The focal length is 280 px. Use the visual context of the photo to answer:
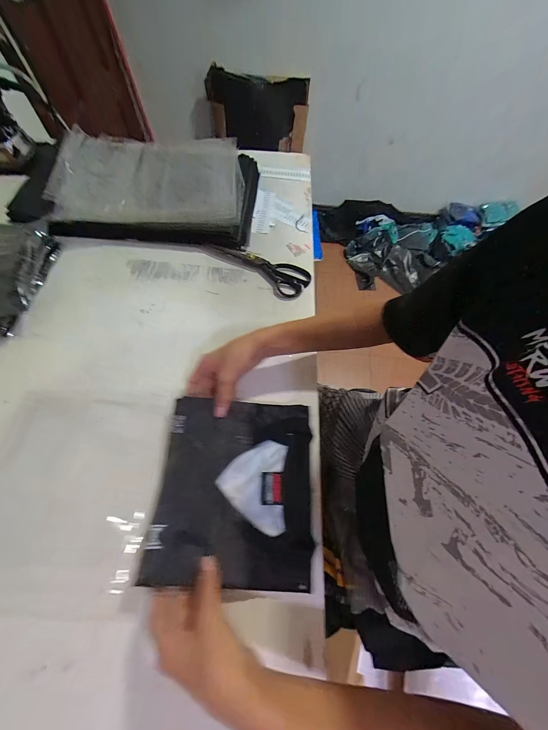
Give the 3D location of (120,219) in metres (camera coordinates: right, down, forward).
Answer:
(-0.312, -0.297, 0.565)

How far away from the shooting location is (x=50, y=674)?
0.996 feet

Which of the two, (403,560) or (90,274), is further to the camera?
(90,274)

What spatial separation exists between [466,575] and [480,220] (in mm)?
2116

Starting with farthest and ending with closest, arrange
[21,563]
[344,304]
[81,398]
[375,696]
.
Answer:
[344,304]
[81,398]
[21,563]
[375,696]

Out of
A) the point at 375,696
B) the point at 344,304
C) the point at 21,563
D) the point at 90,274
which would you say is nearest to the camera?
the point at 375,696

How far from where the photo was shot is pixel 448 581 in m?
0.245

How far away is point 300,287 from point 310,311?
0.060m

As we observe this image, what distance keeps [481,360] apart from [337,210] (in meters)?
1.899

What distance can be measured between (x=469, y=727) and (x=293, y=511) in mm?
225

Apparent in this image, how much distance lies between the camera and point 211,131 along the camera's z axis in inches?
58.33

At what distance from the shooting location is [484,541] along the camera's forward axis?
0.724 feet

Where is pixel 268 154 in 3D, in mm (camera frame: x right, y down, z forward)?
(-15, -567, 747)

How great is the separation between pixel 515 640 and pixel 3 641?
1.648ft

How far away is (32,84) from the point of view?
2.281 ft

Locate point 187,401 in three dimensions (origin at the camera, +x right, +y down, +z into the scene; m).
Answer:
(-0.130, 0.055, 0.416)

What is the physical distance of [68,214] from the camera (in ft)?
1.805

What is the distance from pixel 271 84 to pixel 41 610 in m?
1.885

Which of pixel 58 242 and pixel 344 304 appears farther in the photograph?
pixel 344 304

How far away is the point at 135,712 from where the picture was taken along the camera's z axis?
297mm

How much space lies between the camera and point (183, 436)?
1.305 feet

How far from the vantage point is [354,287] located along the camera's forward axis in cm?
170.6

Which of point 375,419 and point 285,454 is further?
point 375,419
